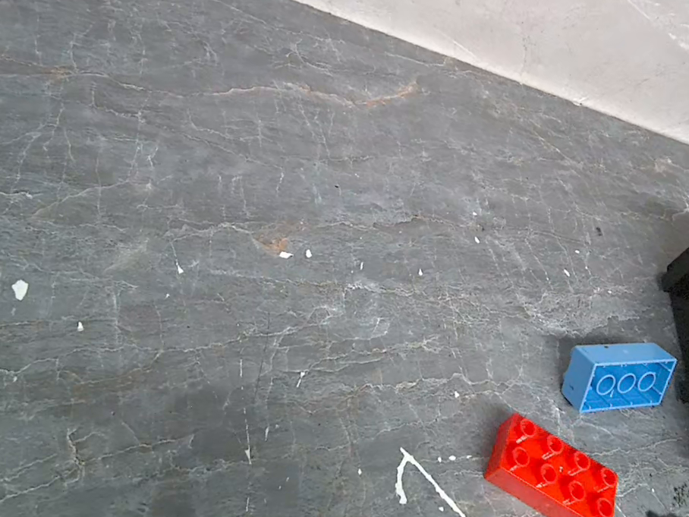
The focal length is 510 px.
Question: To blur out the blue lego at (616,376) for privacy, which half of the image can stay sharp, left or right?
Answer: Left

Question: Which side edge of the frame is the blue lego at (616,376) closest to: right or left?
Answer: Right

